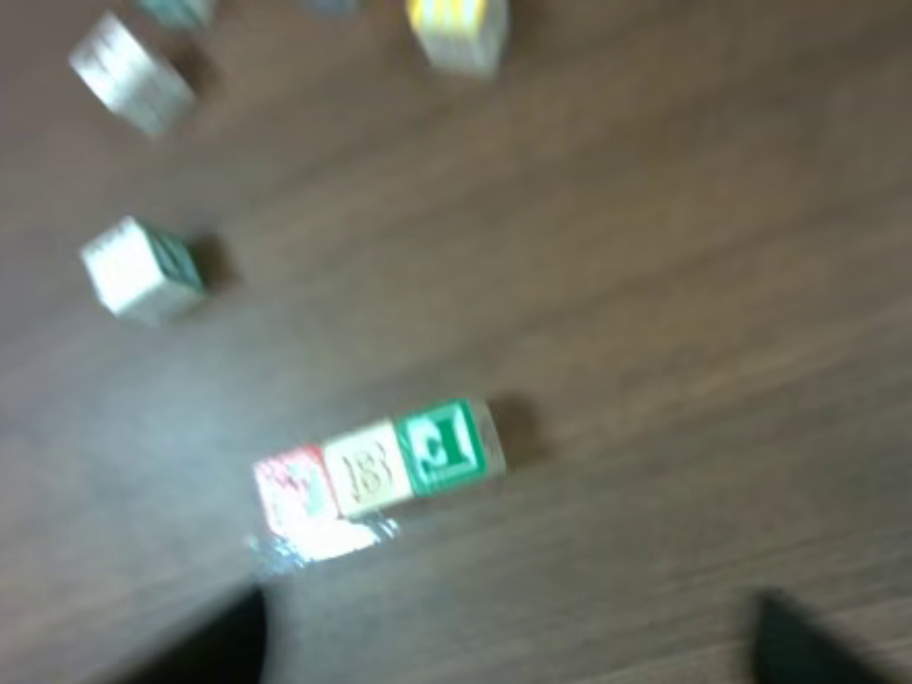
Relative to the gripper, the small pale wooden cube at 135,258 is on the left.
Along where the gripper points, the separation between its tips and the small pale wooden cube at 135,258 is 21 cm.
